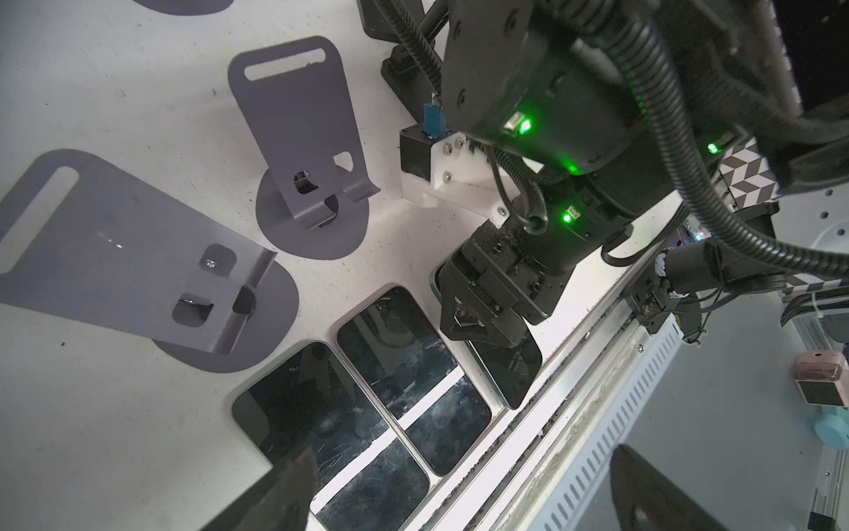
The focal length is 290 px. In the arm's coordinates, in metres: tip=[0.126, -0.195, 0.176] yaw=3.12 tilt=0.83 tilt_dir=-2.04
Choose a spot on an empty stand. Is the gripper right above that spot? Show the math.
Empty stand: at (303, 151)
Spot straight below the gripper: (363, 402)
Gap right in the picture ≈ -0.060 m
Gap up in the picture ≈ 0.141 m
Picture right, in the arm's axes = (cos(yaw), sin(yaw)) = (cos(3.12), sin(3.12)) = (-1.000, 0.022)
Picture up, in the arm's axes = (-sin(yaw), cos(yaw)) = (-0.022, -1.000)
Move = gap right × picture right + gap up × picture up = -0.060 × (-1.000, 0.022) + 0.141 × (-0.022, -1.000) = (0.057, -0.142) m
Target = tip + move = (0.126, -0.195) + (0.057, -0.142) = (0.183, -0.337) m
Distance to move = √(0.057² + (-0.142)²) = 0.153 m
Lined up (within 0.02 m)? 0.153 ≥ 0.02, so no
